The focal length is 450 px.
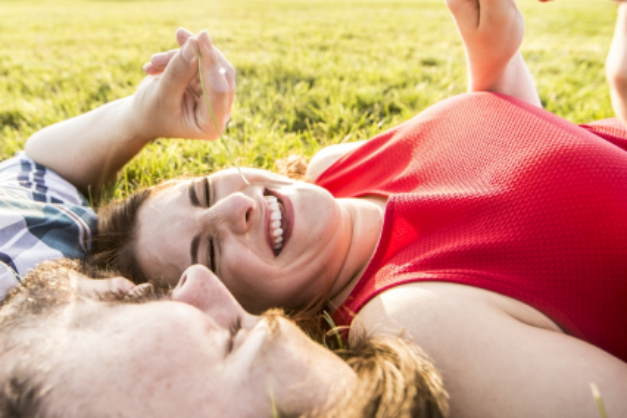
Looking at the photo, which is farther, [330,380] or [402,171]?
[402,171]

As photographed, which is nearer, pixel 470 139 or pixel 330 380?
pixel 330 380

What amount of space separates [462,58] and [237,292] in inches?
187

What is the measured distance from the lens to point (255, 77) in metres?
4.26

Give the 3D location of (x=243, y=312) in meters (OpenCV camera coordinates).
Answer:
(-0.20, 0.29, 1.24)

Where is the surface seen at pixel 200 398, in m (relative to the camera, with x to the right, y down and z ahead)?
(-0.23, 0.38, 0.89)

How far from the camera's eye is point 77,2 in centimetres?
2453

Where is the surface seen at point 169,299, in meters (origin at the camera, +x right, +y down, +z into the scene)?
(-0.39, 0.24, 1.16)

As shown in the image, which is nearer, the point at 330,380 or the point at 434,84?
the point at 330,380

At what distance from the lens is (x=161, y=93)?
2.03 metres

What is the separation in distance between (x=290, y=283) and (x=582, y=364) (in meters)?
0.91

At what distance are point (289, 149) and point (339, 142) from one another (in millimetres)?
380

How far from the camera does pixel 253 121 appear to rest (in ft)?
10.0

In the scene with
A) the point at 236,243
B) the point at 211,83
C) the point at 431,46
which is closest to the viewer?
the point at 236,243

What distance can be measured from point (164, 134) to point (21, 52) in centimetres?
589

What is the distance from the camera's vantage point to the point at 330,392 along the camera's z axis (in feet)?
3.27

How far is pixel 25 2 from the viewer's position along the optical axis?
81.5 feet

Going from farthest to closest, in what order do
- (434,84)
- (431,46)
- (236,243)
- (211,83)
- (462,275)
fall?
(431,46), (434,84), (211,83), (236,243), (462,275)

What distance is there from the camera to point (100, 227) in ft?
6.01

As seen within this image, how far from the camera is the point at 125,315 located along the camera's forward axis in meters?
0.99

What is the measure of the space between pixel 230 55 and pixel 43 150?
351cm

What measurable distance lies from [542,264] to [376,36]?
7156 millimetres

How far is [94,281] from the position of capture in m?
1.24
